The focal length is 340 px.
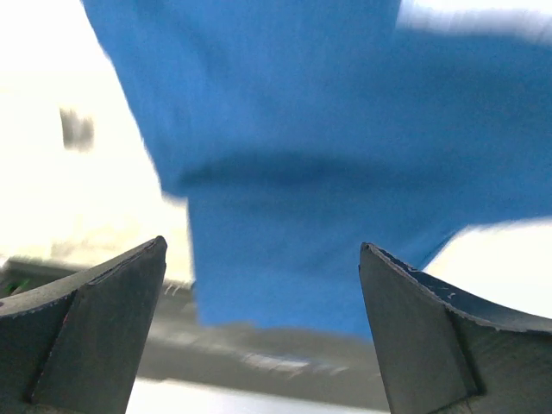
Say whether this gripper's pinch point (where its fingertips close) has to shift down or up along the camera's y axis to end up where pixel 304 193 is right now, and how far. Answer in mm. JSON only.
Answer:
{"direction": "up", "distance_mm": 28}

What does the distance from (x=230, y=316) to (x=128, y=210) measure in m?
0.121

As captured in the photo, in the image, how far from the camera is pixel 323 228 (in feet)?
0.778

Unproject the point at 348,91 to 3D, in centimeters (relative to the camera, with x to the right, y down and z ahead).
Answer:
(4.3, -6.8, 19.4)

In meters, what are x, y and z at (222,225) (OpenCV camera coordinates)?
(-0.038, 0.012, 0.246)

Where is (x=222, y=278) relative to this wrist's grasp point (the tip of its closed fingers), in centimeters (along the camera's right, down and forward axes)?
(-3.5, 3.7, 12.0)

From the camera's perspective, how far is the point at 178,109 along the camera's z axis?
20.9cm

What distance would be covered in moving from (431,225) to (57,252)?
0.966 feet

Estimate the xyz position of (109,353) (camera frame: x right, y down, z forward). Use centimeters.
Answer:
(-5.0, 4.3, 10.0)

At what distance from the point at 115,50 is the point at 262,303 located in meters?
0.206

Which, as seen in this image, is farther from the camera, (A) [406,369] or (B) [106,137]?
(B) [106,137]

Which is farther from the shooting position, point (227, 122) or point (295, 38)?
point (227, 122)

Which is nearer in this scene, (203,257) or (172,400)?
(203,257)

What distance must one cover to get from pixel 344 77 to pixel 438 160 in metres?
0.078

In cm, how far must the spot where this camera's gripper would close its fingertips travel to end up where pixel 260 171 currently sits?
7.9

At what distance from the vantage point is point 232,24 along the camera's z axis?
0.184 m

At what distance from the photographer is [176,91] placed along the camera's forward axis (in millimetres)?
205

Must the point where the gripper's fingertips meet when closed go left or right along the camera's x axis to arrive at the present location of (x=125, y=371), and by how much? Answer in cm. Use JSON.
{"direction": "left", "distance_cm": 4.4}

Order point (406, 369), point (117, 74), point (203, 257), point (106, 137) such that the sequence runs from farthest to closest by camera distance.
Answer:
point (203, 257) > point (106, 137) > point (117, 74) > point (406, 369)

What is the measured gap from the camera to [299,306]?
27.3cm

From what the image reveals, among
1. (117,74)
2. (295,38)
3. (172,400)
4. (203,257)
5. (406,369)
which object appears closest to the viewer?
(406,369)

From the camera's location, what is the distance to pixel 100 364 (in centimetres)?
9.6

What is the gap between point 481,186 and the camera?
0.212 m

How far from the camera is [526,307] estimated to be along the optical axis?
256 mm

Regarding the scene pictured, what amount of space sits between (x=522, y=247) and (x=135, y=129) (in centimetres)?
27.6

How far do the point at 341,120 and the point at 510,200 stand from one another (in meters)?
0.122

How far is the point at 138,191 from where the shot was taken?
24.4 centimetres
